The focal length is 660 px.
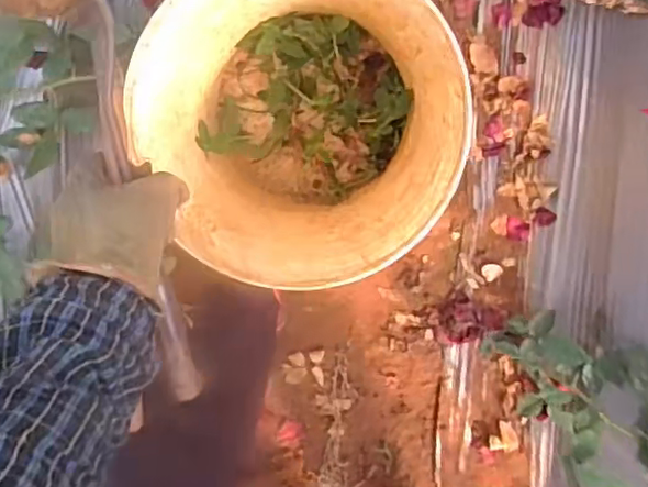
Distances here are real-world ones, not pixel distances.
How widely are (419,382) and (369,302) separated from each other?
127mm

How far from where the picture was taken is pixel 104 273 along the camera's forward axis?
42.6 cm

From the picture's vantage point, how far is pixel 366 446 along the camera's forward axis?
1002 mm

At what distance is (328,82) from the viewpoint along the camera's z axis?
0.875 meters

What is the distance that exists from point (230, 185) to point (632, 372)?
515 millimetres

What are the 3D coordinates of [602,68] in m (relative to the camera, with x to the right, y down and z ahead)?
(0.344, -0.221, 0.810)

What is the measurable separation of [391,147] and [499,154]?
0.151 m

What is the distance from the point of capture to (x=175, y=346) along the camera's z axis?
0.526 meters

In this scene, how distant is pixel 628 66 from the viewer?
0.784 metres

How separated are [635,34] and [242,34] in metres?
0.480

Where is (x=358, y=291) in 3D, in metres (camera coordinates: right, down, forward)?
(0.046, 0.057, 0.953)

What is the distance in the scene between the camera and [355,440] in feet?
3.285

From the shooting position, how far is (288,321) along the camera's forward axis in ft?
3.117

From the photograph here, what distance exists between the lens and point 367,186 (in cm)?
88.1

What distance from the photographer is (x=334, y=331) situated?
96.6 centimetres

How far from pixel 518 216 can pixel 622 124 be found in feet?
0.584

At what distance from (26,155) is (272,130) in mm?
302

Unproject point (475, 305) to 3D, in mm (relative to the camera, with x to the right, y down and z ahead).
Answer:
(201, 73, 938)
